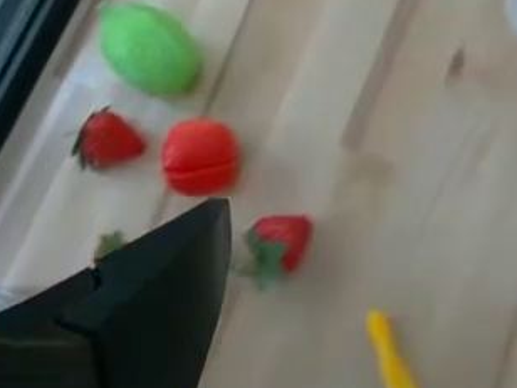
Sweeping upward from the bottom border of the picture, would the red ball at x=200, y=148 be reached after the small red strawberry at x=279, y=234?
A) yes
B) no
A

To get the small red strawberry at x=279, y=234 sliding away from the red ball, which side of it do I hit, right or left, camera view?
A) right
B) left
B

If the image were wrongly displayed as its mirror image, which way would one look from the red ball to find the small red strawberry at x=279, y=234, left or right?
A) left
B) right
A

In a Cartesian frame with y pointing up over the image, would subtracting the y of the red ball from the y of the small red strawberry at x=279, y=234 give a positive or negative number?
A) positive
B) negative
B

